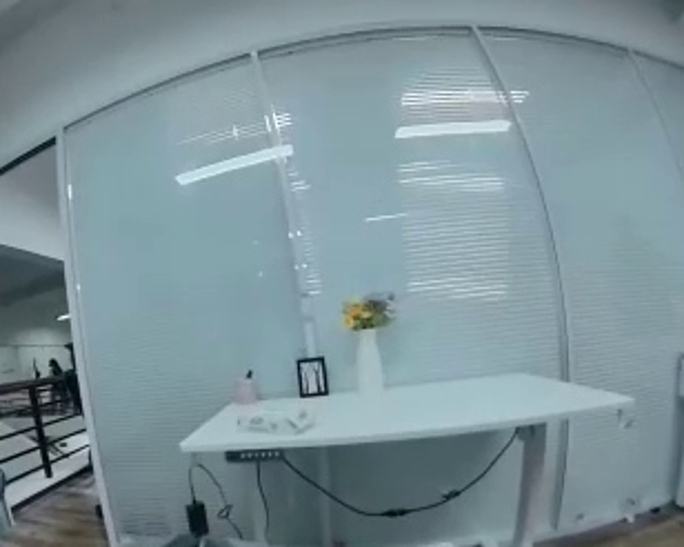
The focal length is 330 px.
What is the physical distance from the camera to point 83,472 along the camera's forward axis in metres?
1.95

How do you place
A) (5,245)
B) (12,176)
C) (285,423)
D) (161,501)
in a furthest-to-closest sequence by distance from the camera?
(5,245) → (12,176) → (161,501) → (285,423)

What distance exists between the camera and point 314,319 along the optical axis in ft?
4.43

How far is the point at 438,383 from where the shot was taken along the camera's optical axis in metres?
1.30

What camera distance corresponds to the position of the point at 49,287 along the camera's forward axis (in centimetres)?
208.0

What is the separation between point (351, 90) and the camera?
1587mm

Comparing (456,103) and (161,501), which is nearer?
(161,501)

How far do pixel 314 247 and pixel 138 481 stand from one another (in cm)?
133.4

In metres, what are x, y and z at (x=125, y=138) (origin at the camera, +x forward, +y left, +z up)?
(1.468, 0.997, 0.747)

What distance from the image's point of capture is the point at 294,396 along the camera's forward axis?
4.231 feet

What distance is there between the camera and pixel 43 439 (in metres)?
1.71

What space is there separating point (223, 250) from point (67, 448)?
2608 mm

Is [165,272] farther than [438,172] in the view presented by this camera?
No

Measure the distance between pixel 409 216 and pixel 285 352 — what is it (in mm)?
743

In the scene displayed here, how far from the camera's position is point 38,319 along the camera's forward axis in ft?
6.62

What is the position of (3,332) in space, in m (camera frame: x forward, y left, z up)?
(1.817, 2.742, -0.299)

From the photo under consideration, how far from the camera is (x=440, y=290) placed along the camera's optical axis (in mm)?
1414

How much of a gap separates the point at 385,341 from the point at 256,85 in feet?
4.21

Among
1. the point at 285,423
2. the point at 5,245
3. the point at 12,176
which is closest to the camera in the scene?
the point at 285,423

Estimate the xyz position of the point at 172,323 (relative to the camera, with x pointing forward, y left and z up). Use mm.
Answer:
(1301, 714, -190)

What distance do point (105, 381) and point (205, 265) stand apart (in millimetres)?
731

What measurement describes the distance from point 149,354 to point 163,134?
106.8 cm

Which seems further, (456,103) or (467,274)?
(456,103)
